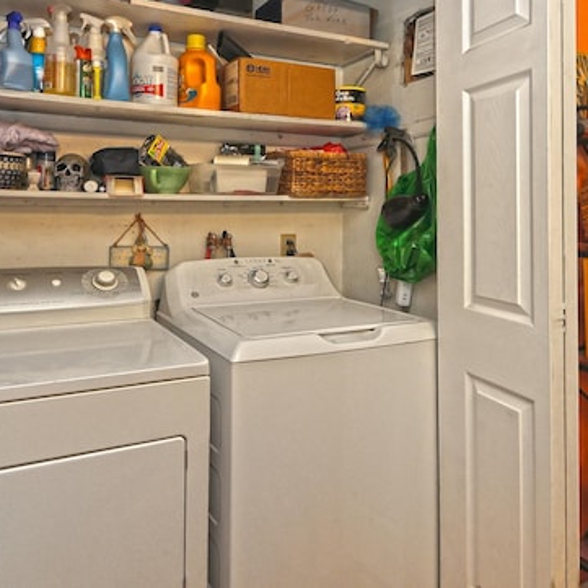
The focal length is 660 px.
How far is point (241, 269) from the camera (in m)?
1.885
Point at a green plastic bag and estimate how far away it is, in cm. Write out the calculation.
Location: (417, 235)
Opposite edges: (403, 280), (434, 127)
Span in the image = √((434 - 403)² + (280 - 127)²) = 156 px
Real span ≈ 41.6 cm
Distance from the camera = focal length × real span / span in the image = 660 × 41.6 / 156 = 176.0 cm
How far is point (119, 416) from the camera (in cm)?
127.9
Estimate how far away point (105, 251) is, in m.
1.846
